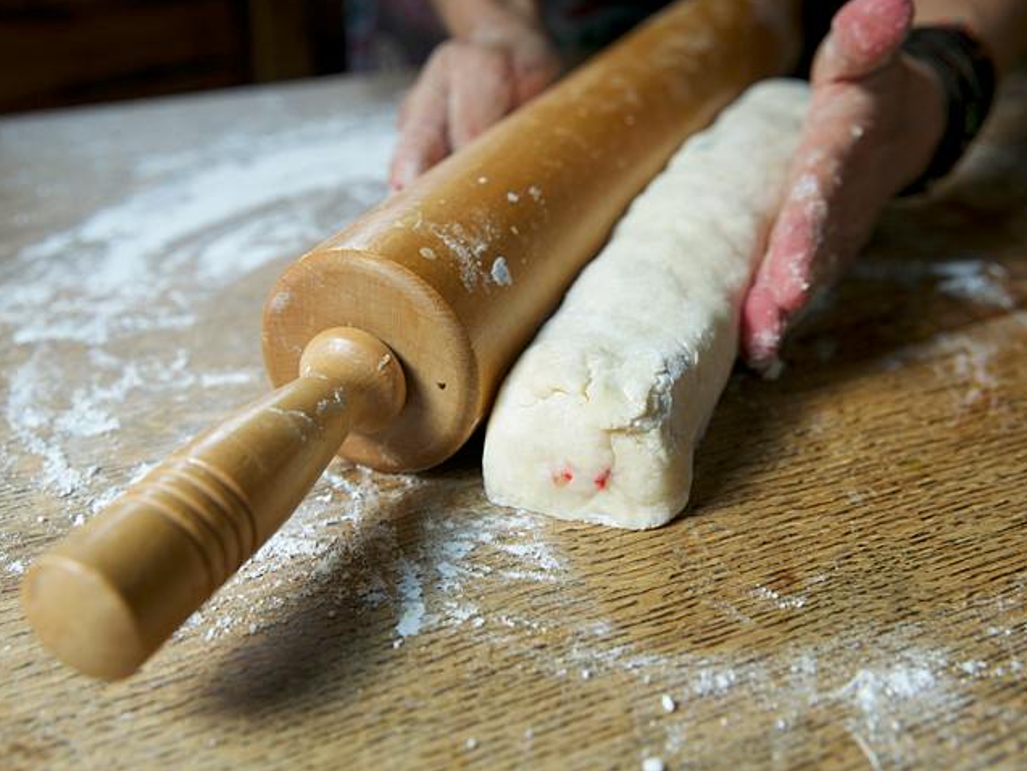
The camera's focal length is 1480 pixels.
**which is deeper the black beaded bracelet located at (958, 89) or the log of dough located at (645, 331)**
The black beaded bracelet is the more distant one.

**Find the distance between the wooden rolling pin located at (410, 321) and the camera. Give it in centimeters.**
About 46.8 cm.

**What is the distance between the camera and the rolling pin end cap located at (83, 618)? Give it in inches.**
Estimated at 15.3 in.

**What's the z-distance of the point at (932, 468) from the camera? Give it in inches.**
Maybe 20.0 in.

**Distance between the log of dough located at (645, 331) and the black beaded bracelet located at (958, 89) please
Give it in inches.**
roughly 9.4 in

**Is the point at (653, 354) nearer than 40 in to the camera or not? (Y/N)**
Y.

